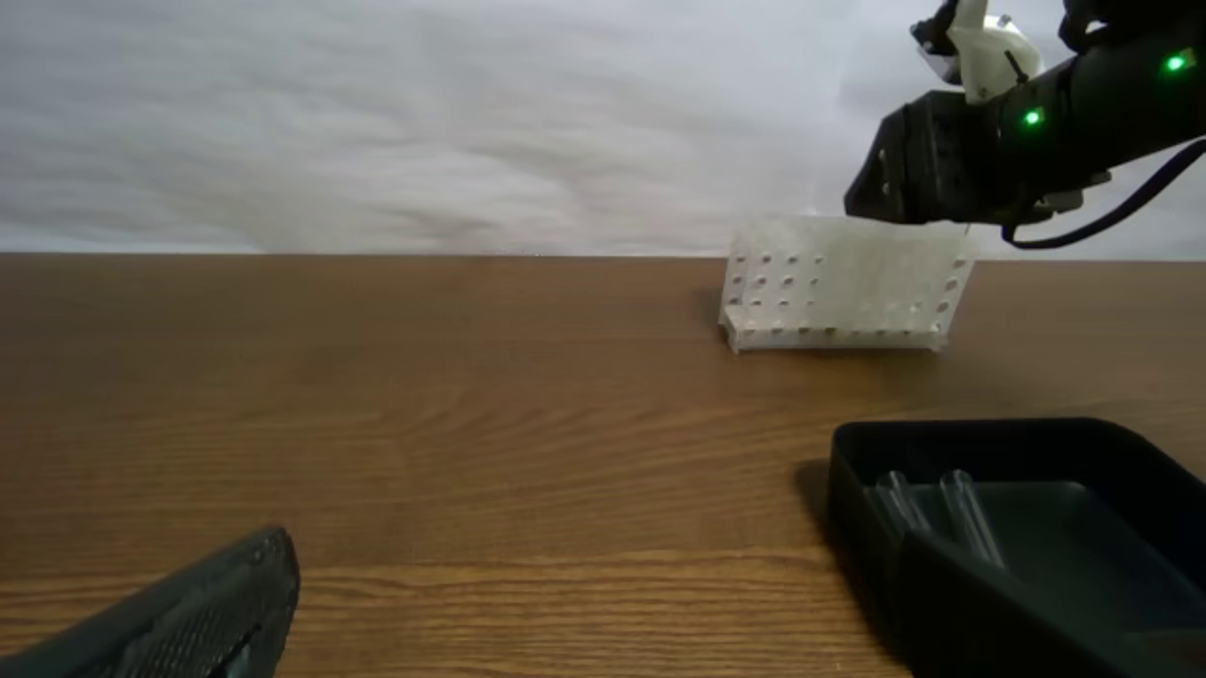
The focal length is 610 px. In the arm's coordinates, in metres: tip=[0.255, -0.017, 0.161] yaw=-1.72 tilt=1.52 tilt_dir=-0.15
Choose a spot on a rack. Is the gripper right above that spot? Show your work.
Rack: pixel (841, 283)
Spot straight below the gripper: below the image
Offset right in the image ~ 0.175 m
Offset up in the image ~ 0.372 m
Image right, in the arm's axes = (cos(yaw), sin(yaw)) = (cos(-1.72), sin(-1.72)) = (-0.149, -0.989)
Image up, in the arm's axes = (-sin(yaw), cos(yaw)) = (0.989, -0.149)
Move = offset right * image right + offset up * image up = 0.175 * (-0.149, -0.989) + 0.372 * (0.989, -0.149) = (0.342, -0.229) m
New position = tip + move = (0.255, -0.017) + (0.342, -0.229) = (0.597, -0.246) m
Length of the move = sqrt(0.342**2 + (-0.229)**2) = 0.412 m
Lined up (within 0.02 m)? 0.412 >= 0.02, so no
